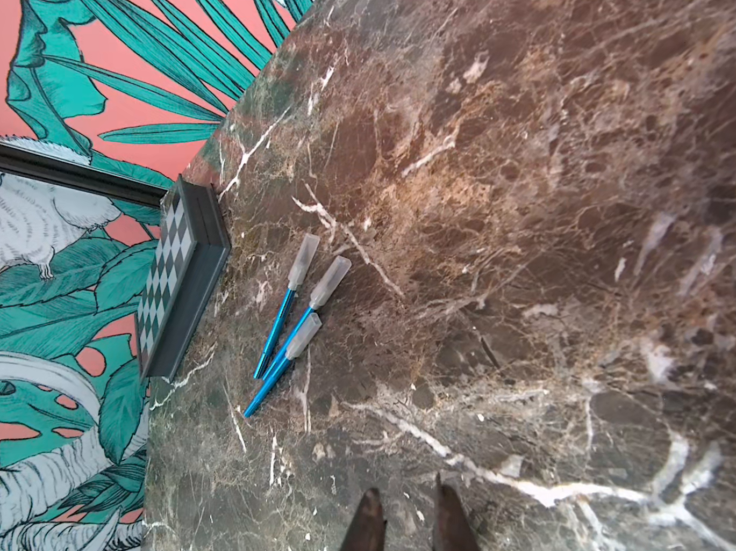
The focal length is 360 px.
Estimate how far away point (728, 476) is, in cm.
11.8
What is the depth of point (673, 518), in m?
0.126
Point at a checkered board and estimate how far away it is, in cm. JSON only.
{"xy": [192, 251], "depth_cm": 40.3}
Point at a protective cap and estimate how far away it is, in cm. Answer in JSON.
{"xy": [324, 289], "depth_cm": 26.8}
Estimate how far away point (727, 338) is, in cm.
12.1
